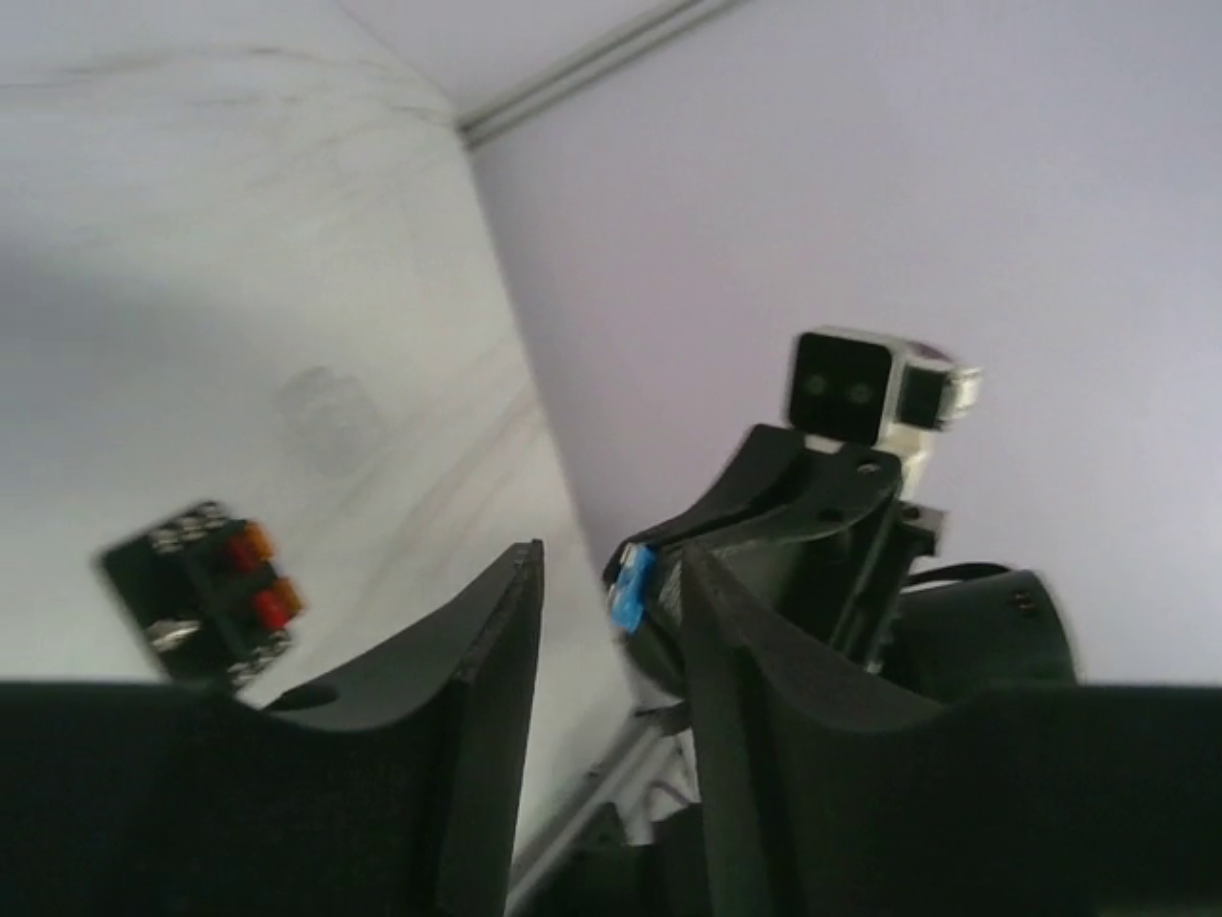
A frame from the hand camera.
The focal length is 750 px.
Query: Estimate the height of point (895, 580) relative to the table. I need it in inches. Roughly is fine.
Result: Its height is 12 inches.
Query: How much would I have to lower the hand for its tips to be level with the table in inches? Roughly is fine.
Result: The drop is 10 inches.
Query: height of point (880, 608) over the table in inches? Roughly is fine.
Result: It's 11 inches up.
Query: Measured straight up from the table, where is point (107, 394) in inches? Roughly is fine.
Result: It's 0 inches up.
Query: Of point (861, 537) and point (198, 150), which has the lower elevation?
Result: It's point (198, 150).
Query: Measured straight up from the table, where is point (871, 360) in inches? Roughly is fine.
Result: Its height is 12 inches.
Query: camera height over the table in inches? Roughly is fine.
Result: It's 12 inches up.
